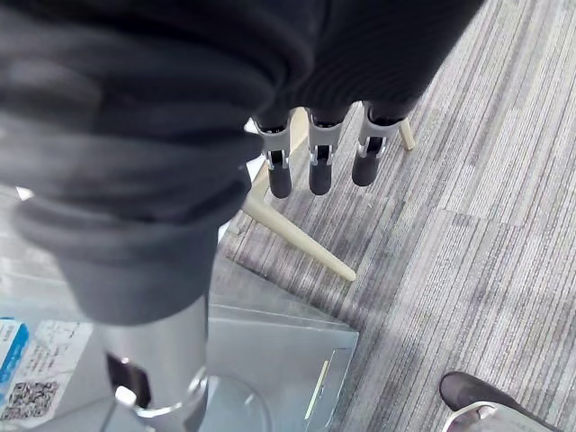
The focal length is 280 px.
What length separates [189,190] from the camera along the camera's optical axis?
2.25 inches

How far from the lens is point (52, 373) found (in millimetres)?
182

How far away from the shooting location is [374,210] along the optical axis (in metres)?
0.662

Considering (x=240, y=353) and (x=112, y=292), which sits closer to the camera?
(x=112, y=292)

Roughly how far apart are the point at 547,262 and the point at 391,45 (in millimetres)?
618

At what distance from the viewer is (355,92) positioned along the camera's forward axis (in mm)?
81

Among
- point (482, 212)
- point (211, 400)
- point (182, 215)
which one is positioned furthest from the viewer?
point (482, 212)

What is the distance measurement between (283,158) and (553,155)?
63.4 cm

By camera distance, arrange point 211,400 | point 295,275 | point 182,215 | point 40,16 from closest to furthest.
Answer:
point 40,16 → point 182,215 → point 211,400 → point 295,275

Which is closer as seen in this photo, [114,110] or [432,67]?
[114,110]

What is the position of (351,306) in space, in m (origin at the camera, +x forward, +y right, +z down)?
(0.625, 0.169, 0.169)

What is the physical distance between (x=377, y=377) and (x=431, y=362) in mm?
104

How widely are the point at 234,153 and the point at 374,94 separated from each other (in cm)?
5.0

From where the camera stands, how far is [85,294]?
0.063 metres

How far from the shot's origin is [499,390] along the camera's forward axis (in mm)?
440

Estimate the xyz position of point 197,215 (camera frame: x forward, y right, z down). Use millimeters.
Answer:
(62, -17, -3)

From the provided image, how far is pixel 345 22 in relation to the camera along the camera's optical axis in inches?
2.27

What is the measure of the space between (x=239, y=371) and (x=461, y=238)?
1.609ft

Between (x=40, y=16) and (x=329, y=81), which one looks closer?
(x=40, y=16)

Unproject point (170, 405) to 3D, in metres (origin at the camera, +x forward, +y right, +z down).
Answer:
(0.085, -0.031, 0.052)

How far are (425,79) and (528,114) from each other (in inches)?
27.38

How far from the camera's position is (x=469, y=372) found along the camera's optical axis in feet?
1.621

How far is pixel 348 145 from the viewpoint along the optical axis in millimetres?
754
